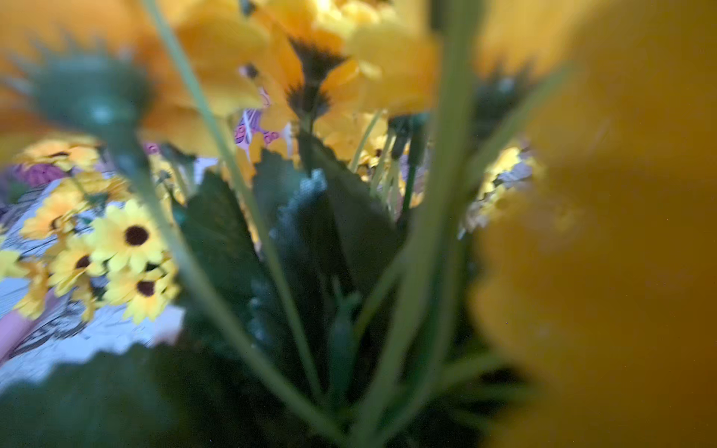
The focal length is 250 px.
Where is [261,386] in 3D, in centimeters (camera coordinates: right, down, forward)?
(-2.2, 4.1, 6.6)

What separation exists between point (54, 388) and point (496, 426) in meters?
0.083

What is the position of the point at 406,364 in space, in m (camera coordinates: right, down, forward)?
(0.014, 0.033, 0.061)

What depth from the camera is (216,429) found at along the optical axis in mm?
50

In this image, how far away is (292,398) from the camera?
6.3 centimetres

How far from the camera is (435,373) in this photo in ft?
0.193

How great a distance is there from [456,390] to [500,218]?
0.038 metres

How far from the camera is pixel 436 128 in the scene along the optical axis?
0.179 feet

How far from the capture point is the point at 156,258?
0.155m

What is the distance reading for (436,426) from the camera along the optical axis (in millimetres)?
64

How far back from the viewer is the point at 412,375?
0.197 feet

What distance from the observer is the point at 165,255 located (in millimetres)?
159

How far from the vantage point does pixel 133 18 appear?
5.2cm

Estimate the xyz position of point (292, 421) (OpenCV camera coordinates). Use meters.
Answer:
(-0.014, 0.049, 0.065)
